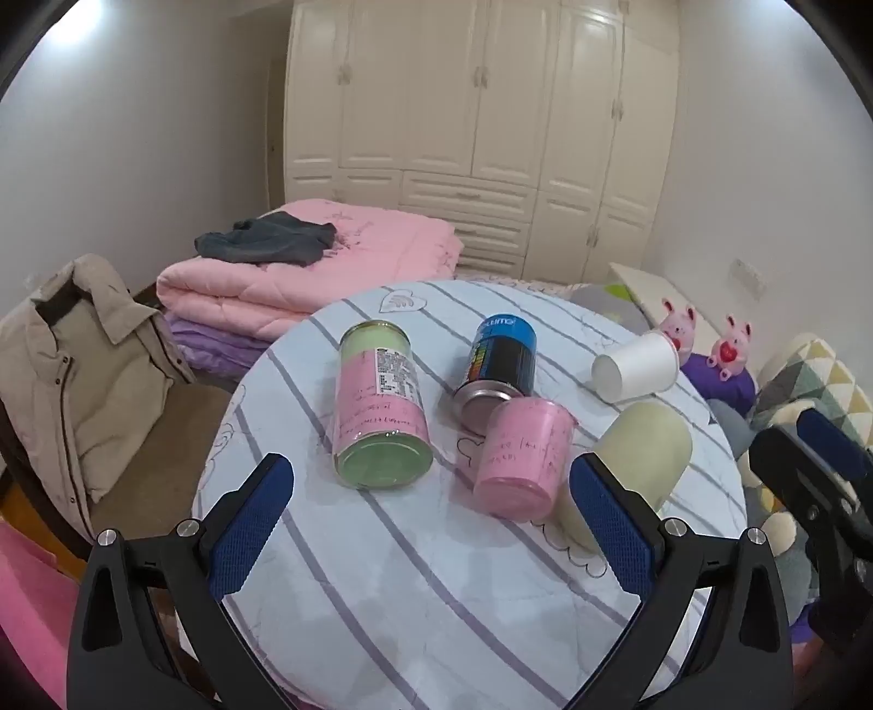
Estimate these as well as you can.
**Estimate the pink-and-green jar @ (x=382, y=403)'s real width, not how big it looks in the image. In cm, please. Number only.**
5.9

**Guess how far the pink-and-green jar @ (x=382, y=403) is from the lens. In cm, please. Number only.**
20.6

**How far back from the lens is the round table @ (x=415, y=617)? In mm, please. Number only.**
150

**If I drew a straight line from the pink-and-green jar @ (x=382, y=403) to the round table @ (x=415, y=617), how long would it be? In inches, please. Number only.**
5.3

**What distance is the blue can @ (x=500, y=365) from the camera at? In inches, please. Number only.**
10.1

